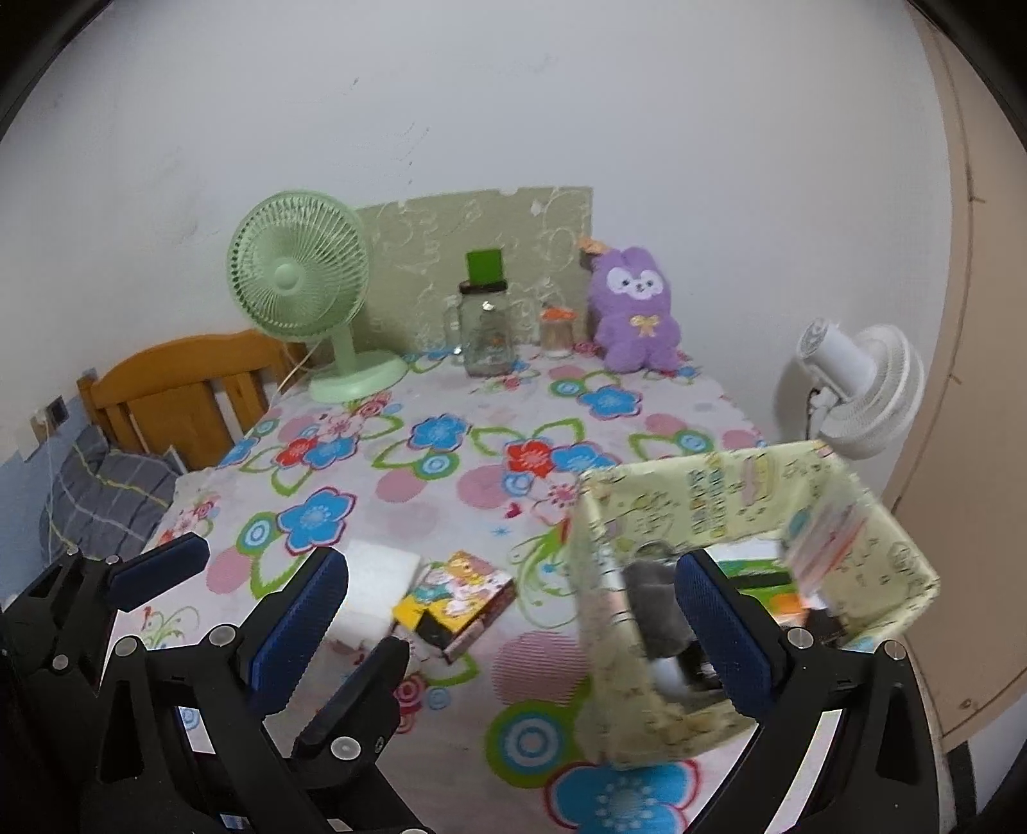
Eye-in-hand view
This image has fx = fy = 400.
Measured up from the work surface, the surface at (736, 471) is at 8.8 centimetres.
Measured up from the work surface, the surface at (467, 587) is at 2.4 centimetres.
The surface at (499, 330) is 6.9 centimetres above the work surface.
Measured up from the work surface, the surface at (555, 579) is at 0.0 centimetres.
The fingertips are 13.8 centimetres off the work surface.
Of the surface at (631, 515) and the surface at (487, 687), the surface at (631, 515) is higher.
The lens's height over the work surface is 23.9 centimetres.
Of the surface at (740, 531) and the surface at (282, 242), the surface at (740, 531) is lower.
